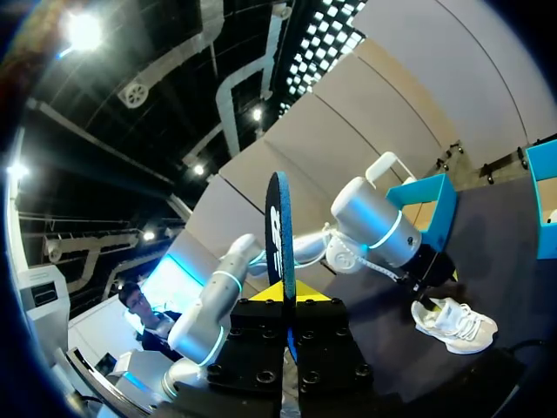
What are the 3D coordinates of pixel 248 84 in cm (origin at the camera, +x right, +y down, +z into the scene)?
(-130.3, -396.0, 449.6)

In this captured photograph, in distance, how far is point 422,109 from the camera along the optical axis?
1.60 m

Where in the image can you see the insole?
[280, 234]

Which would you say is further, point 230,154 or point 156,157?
point 230,154

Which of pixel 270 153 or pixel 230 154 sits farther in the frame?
pixel 230 154

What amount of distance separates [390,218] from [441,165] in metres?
2.45

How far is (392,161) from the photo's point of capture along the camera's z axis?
1.71 meters

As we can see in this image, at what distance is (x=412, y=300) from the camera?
47.6 cm

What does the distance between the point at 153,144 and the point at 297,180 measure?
4435 millimetres

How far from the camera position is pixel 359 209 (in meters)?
0.31

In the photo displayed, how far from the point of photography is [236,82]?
402.2cm

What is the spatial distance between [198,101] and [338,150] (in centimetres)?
419.3

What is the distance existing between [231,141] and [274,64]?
2942 millimetres

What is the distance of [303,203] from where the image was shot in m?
1.90

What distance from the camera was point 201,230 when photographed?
1.83 meters

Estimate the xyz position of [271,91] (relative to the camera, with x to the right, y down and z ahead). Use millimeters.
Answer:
(-632, -4088, 5079)

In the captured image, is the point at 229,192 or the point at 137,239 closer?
the point at 229,192

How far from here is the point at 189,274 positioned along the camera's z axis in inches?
67.51
